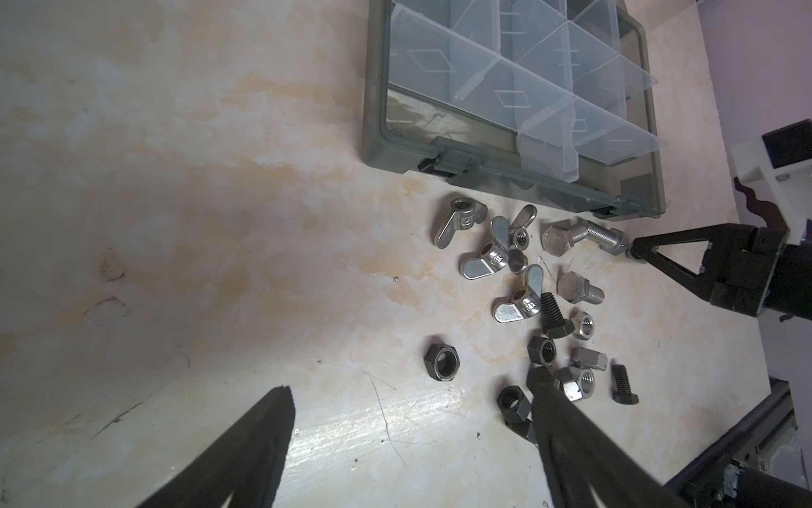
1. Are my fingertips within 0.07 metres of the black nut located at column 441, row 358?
nope
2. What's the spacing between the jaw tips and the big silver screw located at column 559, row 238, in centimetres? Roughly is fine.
~21 centimetres
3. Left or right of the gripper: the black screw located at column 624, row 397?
right
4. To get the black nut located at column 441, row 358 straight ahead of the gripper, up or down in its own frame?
down
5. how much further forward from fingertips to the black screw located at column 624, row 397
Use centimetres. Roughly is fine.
~12 centimetres
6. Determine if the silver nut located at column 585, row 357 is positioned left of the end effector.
nope
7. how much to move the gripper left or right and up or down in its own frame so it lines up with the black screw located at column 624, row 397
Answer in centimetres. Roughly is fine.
right: 21 centimetres, down: 16 centimetres
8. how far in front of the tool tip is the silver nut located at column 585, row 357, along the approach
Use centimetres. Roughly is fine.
~12 centimetres
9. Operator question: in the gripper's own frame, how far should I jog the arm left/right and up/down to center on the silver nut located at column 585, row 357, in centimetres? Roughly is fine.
right: 15 centimetres, down: 10 centimetres
